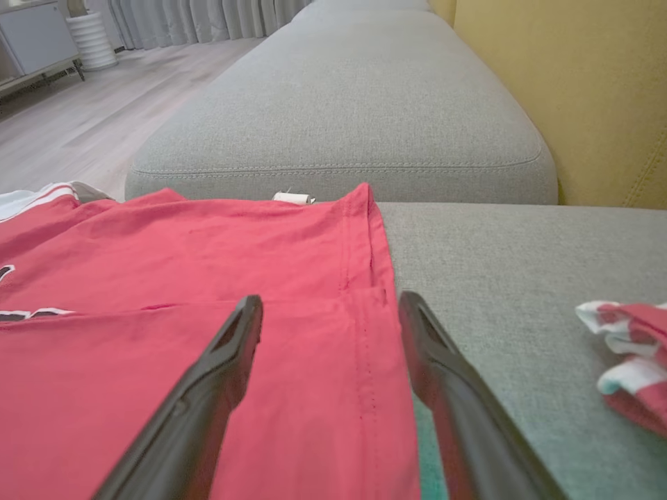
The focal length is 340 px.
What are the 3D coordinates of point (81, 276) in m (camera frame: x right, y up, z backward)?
(-0.148, -0.015, -0.195)

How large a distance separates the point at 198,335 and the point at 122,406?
40 mm

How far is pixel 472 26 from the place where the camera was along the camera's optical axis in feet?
2.945

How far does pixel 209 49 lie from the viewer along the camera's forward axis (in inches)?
113.92

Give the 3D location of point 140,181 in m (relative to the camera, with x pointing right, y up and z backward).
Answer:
(-0.240, 0.085, -0.426)

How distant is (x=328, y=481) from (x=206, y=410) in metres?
0.059

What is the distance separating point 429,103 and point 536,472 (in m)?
0.466

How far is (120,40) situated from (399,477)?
4188 millimetres

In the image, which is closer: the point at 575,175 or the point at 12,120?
the point at 575,175

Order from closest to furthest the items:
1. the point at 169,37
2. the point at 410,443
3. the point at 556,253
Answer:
the point at 410,443
the point at 556,253
the point at 169,37

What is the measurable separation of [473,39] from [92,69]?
2.961 meters

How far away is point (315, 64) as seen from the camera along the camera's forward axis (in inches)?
24.09

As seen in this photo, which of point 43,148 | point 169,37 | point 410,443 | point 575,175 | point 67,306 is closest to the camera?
point 410,443

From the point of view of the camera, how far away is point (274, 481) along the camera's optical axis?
103mm

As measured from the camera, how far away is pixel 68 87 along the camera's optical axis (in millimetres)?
2370

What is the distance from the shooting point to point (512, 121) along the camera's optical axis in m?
0.428

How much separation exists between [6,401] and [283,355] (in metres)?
0.115

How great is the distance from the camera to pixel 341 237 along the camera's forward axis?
0.213 metres

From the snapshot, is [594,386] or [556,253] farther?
[556,253]

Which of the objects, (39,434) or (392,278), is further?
(392,278)

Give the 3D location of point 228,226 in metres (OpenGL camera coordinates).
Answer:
(-0.070, 0.015, -0.231)

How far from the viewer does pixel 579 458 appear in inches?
4.26

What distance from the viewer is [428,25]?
898 millimetres
